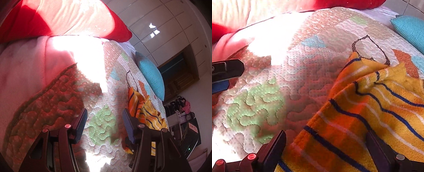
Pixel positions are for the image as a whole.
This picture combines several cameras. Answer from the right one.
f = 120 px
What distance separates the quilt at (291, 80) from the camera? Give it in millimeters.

It's 180 millimetres away.

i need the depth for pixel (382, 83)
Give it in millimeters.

About 169 millimetres.

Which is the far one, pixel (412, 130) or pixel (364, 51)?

Pixel (364, 51) is farther.

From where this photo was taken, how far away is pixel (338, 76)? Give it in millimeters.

Somewhere near 188 millimetres.

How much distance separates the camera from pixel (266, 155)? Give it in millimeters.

I'd say 71 millimetres.

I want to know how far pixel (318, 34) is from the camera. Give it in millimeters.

Maybe 271 millimetres.

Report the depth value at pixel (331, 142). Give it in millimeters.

Looks like 103 millimetres.

